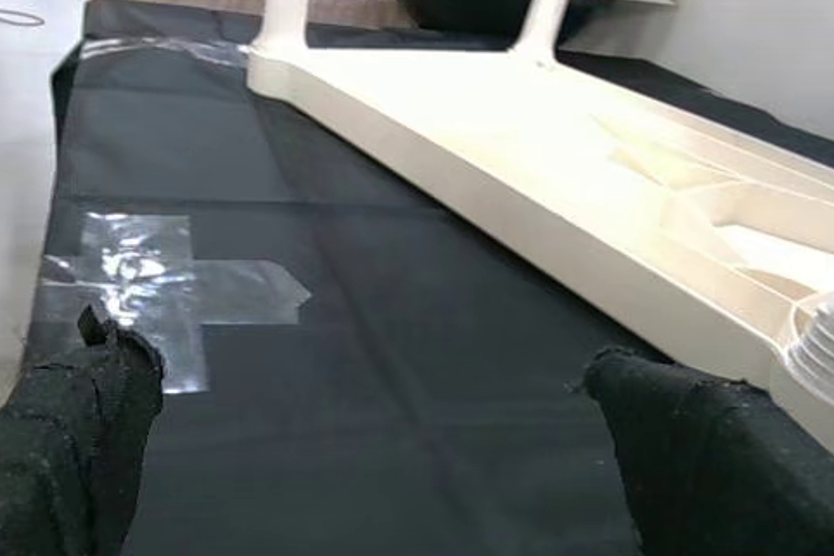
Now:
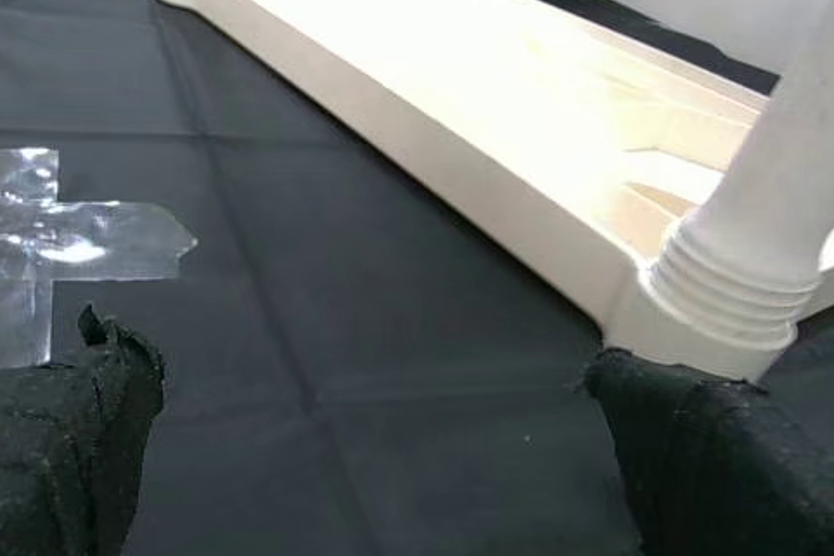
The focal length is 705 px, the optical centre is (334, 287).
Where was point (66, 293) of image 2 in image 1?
[211, 334]
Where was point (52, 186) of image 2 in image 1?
[187, 246]
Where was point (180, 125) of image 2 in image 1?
[284, 194]
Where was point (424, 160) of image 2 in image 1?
[497, 224]
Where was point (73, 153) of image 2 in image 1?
[201, 219]
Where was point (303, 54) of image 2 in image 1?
[386, 130]
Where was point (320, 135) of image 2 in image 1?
[403, 202]
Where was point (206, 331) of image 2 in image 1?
[325, 367]
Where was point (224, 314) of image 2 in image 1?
[338, 354]
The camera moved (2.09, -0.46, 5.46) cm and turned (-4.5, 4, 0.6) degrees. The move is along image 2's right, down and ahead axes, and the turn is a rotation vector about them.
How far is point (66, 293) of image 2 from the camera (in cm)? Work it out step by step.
Match in image 1: (211, 334)
Lens distortion: small
Corrected for the turn = (211, 334) rotated by (4.5, -4, -0.6) degrees = (160, 280)
Shift in x = 160 - 66 = 94 px
Pixels from centre = 160 - 334 = -174 px
Depth = (focal length × move right - pixels from centre × move ahead) / shift = (705 × 2.09 - (-174) × 5.46) / 94 = (1473.45 - (-950.04)) / 94 = 2423.49 / 94 = 25.8 cm
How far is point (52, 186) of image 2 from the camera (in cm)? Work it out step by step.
Match in image 1: (187, 246)
Lens distortion: small
Corrected for the turn = (187, 246) rotated by (4.5, -4, -0.6) degrees = (133, 191)
Shift in x = 133 - 52 = 81 px
Pixels from centre = 133 - 334 = -201 px
Depth = (focal length × move right - pixels from centre × move ahead) / shift = (705 × 2.09 - (-201) × 5.46) / 81 = (1473.45 - (-1097.46)) / 81 = 2570.91 / 81 = 31.7 cm
